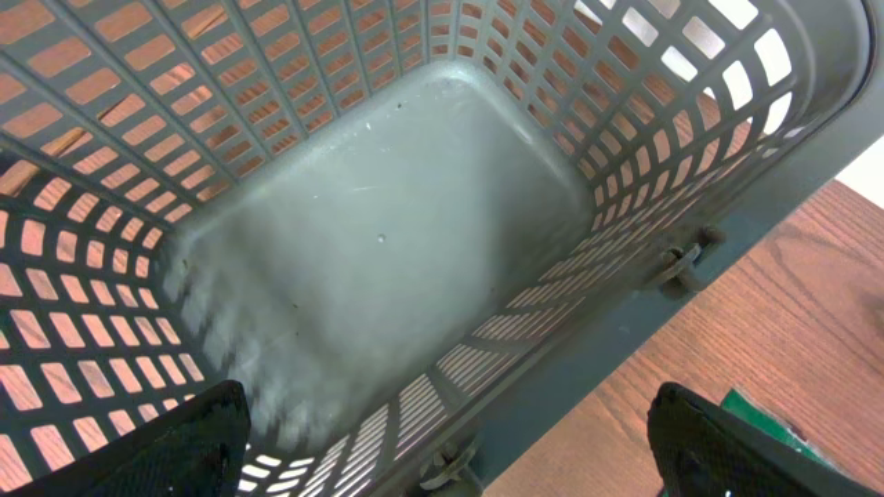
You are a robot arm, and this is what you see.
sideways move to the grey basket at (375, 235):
left 6 centimetres
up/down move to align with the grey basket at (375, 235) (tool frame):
down 9 centimetres
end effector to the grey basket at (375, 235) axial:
29 centimetres
